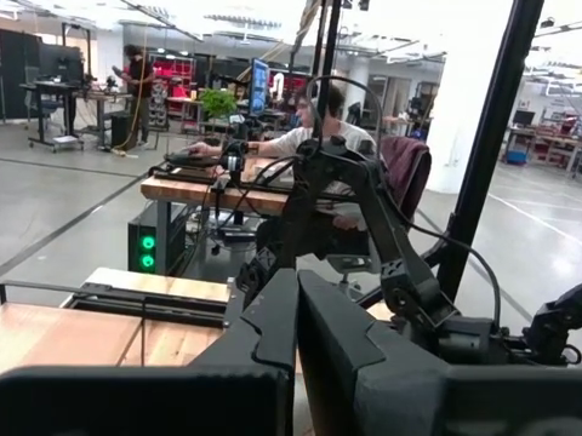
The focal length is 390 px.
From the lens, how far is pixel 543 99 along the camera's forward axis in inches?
221.85

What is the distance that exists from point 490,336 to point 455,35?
16.453 feet

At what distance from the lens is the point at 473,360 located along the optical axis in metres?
0.532

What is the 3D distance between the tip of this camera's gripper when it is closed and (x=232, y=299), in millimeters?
798

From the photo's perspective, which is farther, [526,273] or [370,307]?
[526,273]

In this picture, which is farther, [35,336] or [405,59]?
[405,59]

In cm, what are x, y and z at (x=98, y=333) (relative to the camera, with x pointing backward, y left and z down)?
(-50.6, 25.7, 15.5)

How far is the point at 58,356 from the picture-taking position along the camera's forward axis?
1.495 ft

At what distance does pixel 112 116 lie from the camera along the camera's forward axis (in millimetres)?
5419

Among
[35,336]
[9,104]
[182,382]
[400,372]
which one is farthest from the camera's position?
[9,104]

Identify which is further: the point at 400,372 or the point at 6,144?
the point at 6,144

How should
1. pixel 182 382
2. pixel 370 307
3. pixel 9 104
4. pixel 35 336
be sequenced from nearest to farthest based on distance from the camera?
pixel 182 382 < pixel 35 336 < pixel 370 307 < pixel 9 104

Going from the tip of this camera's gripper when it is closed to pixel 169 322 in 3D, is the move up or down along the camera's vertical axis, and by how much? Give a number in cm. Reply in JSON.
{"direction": "down", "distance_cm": 19.8}

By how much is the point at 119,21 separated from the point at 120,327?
5.872 metres

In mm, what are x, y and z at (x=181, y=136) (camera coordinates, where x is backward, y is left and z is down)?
(-5761, 1637, -1218)

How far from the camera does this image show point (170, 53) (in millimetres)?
5331

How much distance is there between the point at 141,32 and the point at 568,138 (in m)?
6.099

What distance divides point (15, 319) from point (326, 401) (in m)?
0.584

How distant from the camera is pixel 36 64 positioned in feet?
17.473

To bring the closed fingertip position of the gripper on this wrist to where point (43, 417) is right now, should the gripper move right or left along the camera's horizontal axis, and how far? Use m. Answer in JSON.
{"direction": "left", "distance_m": 0.026}

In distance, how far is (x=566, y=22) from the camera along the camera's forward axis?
5.002 meters

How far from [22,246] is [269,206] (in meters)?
2.164

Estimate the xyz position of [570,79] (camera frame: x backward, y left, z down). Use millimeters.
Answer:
(-5290, -3614, -1801)

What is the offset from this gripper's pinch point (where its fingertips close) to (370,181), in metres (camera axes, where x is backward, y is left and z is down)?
(-0.524, -0.122, -0.079)

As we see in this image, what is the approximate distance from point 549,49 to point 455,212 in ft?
18.879

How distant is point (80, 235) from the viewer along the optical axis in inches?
122.08

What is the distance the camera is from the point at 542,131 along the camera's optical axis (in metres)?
5.654
